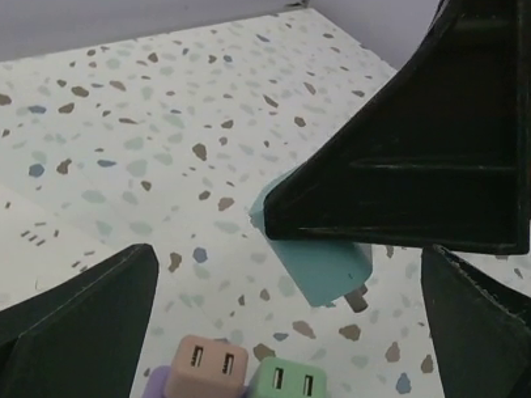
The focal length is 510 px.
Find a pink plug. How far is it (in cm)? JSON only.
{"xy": [204, 384], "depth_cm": 27.6}
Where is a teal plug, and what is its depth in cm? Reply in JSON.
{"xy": [328, 270], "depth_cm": 17.9}
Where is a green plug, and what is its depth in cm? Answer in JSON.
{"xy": [288, 397], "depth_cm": 28.1}
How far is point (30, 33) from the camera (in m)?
0.551
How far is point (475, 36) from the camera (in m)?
0.137
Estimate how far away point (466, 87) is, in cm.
14.5
